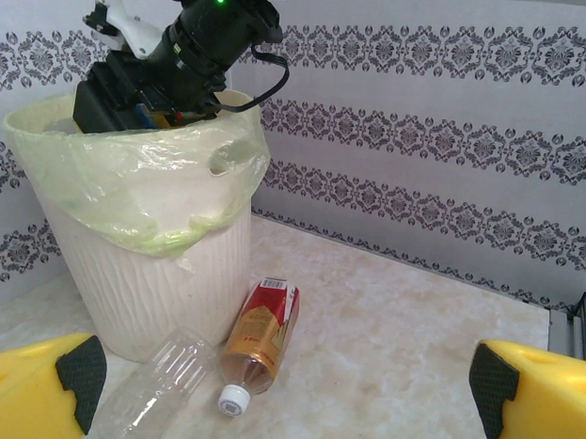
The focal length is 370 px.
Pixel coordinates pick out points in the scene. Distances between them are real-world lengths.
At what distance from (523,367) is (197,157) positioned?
306 millimetres

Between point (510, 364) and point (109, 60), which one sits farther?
point (109, 60)

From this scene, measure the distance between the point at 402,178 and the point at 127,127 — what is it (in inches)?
19.65

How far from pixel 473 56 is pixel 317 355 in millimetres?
479

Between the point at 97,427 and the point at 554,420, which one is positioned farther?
the point at 97,427

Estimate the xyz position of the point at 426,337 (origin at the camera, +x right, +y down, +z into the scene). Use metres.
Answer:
(0.182, 0.162, 0.506)

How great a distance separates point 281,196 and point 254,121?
47.7 cm

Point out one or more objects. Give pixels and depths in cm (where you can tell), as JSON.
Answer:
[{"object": "patterned wall", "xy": [441, 133], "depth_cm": 60.9}, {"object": "clear bottle", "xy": [164, 387]}]

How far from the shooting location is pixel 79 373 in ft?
0.27

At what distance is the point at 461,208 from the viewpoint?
0.64 metres

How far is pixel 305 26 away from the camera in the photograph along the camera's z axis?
662mm

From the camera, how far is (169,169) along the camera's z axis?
325 mm

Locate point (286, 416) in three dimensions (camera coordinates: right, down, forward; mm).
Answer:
(-7, 217, 403)

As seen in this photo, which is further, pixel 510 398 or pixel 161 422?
pixel 161 422

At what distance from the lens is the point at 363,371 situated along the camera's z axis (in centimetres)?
45.6

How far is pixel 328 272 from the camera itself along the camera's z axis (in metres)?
0.64

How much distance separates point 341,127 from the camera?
2.307ft

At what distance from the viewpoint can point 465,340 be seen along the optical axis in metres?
0.50
